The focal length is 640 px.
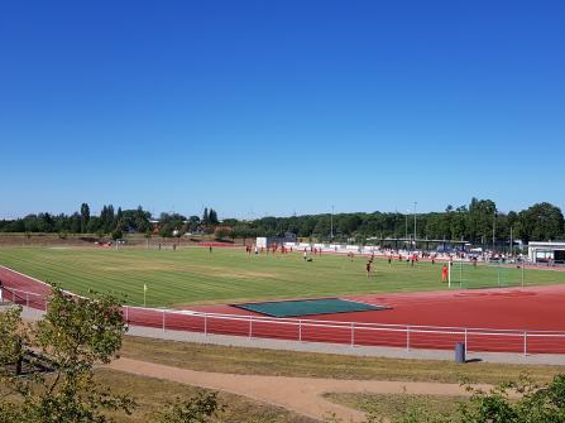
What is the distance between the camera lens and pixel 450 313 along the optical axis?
1485 inches

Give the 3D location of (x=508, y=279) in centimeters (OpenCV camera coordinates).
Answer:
(2236, 675, 6228)

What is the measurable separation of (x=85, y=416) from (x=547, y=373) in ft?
59.0

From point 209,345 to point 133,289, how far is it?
75.5 feet

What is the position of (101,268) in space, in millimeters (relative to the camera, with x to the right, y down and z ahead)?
(-19246, 6072, 69115)

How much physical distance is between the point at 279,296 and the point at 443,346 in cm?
1962

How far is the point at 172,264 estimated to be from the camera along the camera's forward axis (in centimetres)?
7647

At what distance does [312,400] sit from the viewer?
17.9 meters

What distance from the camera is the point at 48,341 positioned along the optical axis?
927cm

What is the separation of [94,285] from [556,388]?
43.4 metres

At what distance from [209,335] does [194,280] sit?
2776cm

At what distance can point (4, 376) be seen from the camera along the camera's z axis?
8.95 metres

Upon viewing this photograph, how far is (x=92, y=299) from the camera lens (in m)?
9.73

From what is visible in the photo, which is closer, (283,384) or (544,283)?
(283,384)

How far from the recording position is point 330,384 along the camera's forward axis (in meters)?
19.7

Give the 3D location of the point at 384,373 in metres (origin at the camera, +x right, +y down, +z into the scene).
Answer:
(3.46, 5.46, 21.44)

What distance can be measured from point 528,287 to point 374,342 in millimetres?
32163

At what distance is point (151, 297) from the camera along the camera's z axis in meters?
43.4

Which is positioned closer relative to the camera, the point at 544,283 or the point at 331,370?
the point at 331,370

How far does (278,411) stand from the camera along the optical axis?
1683cm

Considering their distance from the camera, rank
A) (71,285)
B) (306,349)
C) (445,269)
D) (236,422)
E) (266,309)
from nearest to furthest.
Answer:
(236,422) < (306,349) < (266,309) < (71,285) < (445,269)

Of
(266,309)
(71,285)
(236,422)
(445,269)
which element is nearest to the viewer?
(236,422)
